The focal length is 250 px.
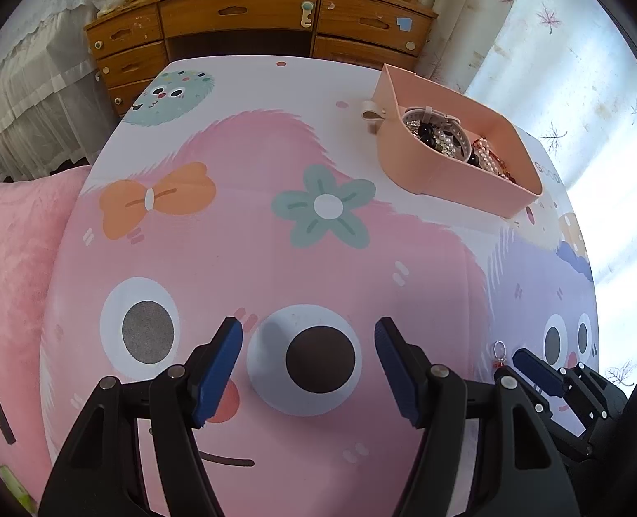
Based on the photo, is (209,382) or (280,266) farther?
(280,266)

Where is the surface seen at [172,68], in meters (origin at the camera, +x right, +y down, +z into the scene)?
(-0.201, -0.263, 0.233)

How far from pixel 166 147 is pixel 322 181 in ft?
0.48

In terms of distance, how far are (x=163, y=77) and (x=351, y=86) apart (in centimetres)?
24.7

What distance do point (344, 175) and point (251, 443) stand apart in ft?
0.66

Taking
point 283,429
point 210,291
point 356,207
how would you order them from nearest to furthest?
point 283,429
point 210,291
point 356,207

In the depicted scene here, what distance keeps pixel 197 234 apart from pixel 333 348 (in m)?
0.12

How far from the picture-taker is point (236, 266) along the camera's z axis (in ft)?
0.52

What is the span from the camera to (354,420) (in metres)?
0.13

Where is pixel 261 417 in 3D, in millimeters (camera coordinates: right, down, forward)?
(-33, 94, 127)

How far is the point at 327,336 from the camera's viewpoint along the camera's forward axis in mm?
150

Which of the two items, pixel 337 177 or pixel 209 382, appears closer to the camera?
pixel 209 382

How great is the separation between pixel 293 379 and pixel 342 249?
90 mm

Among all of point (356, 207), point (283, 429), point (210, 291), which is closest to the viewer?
point (283, 429)

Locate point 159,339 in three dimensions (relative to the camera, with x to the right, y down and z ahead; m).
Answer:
(-0.100, 0.053, 0.132)

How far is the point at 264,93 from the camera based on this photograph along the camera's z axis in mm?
223

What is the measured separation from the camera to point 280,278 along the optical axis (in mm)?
158

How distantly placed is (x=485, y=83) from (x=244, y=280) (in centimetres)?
59.5

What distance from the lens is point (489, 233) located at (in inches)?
7.80

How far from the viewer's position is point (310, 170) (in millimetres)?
191

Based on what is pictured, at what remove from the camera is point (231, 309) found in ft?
0.48

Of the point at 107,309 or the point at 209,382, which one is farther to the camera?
the point at 107,309

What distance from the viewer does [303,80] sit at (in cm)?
24.1
